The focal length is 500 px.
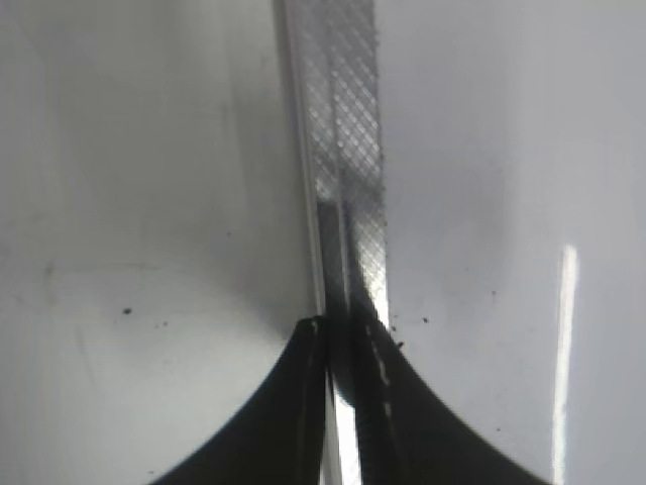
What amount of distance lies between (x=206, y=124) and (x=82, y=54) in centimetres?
2.7

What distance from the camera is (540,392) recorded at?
0.14 metres

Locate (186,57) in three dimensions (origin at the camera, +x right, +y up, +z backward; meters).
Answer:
(-0.027, 0.033, -0.098)

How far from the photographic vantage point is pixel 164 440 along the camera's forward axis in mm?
126

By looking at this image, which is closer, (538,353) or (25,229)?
(25,229)

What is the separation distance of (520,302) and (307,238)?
0.192 ft

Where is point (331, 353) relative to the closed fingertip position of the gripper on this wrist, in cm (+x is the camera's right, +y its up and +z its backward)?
(-0.1, 0.5, -0.1)

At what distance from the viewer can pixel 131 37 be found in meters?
0.10

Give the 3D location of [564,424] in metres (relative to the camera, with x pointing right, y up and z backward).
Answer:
(0.070, -0.057, -0.144)

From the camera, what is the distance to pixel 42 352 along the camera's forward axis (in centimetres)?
11.4

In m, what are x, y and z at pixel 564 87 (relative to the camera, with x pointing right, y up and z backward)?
(0.055, 0.031, -0.113)

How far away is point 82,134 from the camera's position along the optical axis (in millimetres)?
101

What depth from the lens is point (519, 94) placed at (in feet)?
0.37

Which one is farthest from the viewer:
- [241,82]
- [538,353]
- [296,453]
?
[538,353]

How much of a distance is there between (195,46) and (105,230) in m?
0.04

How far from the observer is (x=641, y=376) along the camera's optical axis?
0.473ft

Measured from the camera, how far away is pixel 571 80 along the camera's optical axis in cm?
11.3

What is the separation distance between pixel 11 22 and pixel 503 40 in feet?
0.32

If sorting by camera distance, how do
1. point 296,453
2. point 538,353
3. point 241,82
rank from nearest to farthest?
point 296,453 < point 241,82 < point 538,353

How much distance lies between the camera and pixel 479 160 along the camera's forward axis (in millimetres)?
114

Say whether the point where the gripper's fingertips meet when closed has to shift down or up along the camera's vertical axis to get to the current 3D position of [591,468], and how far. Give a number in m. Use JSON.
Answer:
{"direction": "down", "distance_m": 0.038}

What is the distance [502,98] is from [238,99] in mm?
58

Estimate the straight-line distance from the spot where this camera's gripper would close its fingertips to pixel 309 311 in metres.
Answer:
0.02

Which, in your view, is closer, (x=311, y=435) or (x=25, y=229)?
(x=311, y=435)

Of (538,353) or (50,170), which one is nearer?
(50,170)

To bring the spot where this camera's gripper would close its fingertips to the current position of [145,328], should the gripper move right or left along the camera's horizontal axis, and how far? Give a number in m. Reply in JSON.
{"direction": "left", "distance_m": 0.043}

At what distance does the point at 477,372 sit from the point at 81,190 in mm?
107
